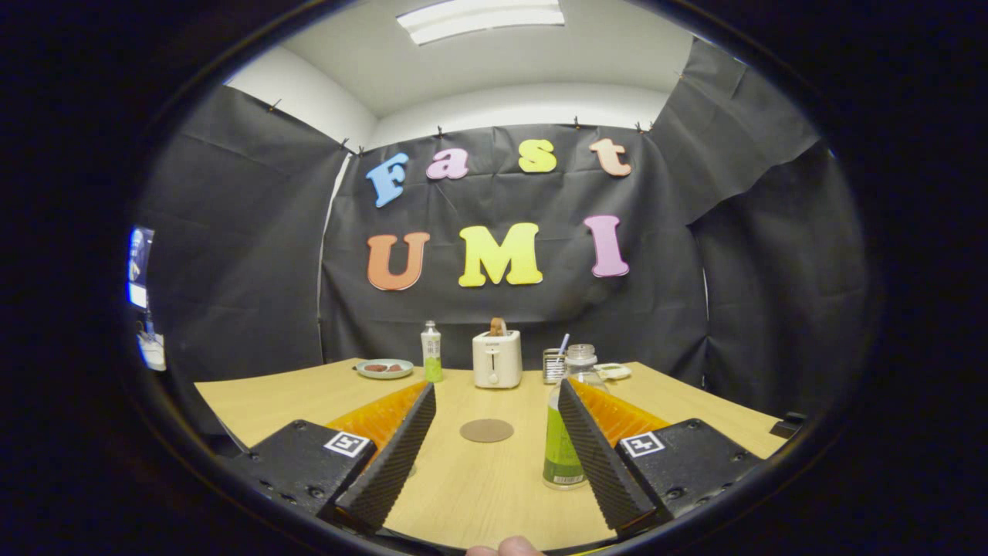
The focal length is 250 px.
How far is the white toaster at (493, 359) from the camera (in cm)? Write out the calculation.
True size: about 13.1 cm
Edge pixels: (473, 360), (521, 359)
Size in pixels = sqrt((521 - 473)^2 + (360 - 359)^2) = 48 px
Depth = focal length * true size / size in pixels = 250 * 13.1 / 48 = 68.2 cm
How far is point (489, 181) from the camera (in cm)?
109.1
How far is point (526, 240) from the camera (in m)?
1.02
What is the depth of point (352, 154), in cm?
127.1
